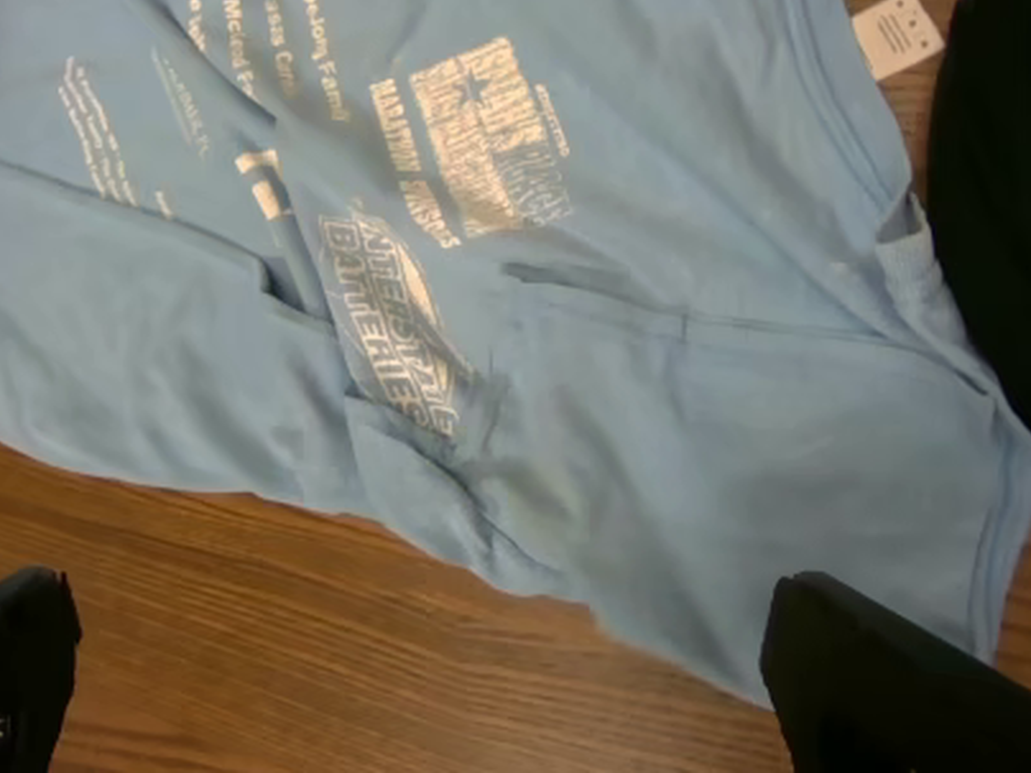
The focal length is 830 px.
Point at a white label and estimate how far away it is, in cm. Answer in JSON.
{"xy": [899, 36], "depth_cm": 29.7}
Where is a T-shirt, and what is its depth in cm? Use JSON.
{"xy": [412, 235], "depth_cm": 37.4}
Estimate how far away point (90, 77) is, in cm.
46.7
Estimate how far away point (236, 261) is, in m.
0.41
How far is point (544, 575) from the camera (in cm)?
33.7
